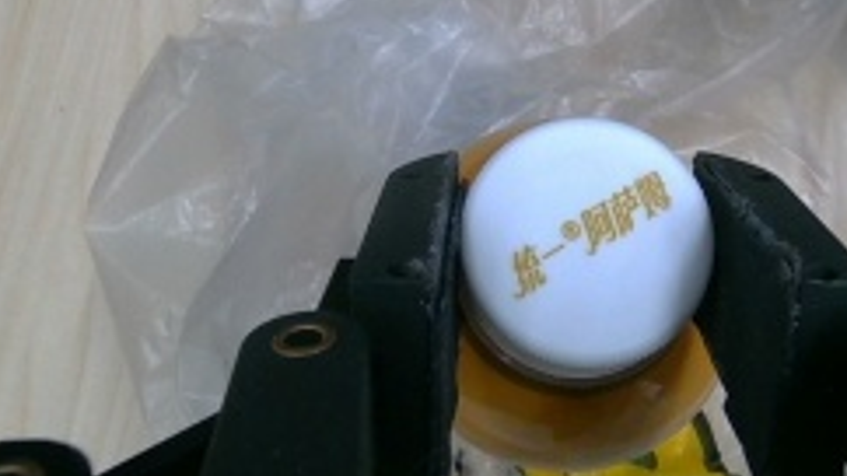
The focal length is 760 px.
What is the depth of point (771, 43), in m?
0.253
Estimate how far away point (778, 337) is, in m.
0.076
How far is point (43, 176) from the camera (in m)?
0.287
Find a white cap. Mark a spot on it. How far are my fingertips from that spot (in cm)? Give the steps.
Where the fingertips would meet: at (576, 218), depth ≈ 11.4 cm
White cap: at (586, 246), depth ≈ 9.1 cm
Forward = object depth - fingertip depth = 9.1 - 11.4 = -2.3 cm
Right of the fingertips ≈ -0.1 cm
Down from the fingertips ≈ 0.2 cm
Straight-line distance = √(forward² + right² + down²) = √((-2.3)² + (-0.1)² + 0.2²) = 2.3 cm
